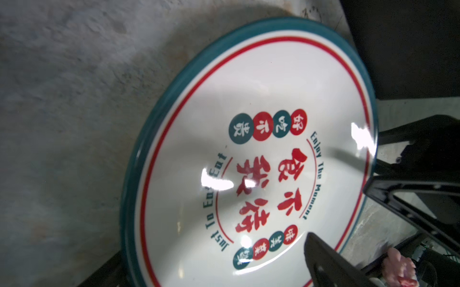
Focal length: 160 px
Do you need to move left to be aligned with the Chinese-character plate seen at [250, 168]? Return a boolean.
False
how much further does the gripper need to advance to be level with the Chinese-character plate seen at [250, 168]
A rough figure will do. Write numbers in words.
Three centimetres
